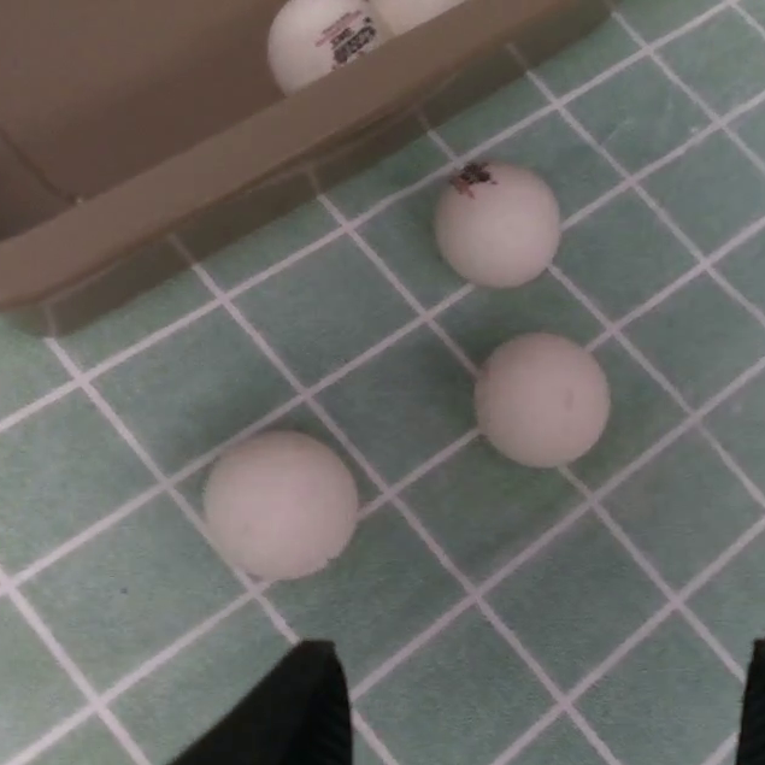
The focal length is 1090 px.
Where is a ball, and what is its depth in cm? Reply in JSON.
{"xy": [540, 389], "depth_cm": 29.8}
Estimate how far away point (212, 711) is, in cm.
27.8
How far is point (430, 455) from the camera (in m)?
0.320
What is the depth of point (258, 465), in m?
0.271
